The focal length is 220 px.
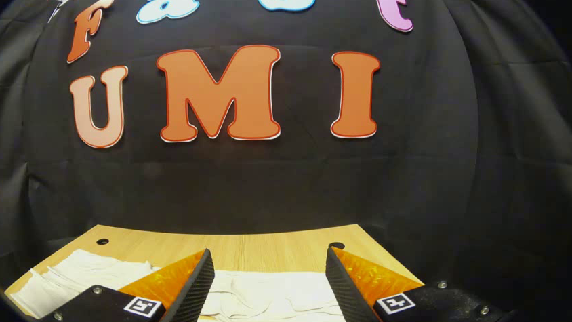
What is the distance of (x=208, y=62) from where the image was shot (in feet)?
1.825

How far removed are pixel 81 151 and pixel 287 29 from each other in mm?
866

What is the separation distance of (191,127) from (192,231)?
0.423 meters

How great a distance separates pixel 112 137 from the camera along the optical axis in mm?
549

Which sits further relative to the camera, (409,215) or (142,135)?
(409,215)

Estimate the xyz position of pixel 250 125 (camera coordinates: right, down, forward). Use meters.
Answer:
(-0.104, -0.118, 0.628)

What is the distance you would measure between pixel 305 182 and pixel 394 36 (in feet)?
2.323

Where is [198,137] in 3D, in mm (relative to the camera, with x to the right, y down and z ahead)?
(-262, -82, 616)

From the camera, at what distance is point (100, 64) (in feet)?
1.569

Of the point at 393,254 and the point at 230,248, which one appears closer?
the point at 230,248

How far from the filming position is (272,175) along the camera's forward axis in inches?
27.21

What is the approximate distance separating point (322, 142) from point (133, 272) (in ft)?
2.411

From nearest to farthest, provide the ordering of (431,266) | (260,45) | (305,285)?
1. (305,285)
2. (260,45)
3. (431,266)

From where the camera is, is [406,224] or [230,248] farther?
[406,224]

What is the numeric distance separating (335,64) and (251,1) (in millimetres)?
369

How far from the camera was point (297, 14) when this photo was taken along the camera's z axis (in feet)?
1.810

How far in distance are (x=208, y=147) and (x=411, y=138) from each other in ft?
2.416

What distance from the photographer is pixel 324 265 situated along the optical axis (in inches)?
21.65

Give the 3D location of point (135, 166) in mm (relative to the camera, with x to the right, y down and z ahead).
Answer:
(-495, 22, 597)

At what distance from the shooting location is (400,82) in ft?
2.202

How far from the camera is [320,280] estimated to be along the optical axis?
46.5 centimetres

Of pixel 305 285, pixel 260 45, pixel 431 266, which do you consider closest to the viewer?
pixel 305 285

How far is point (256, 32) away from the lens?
21.81 inches
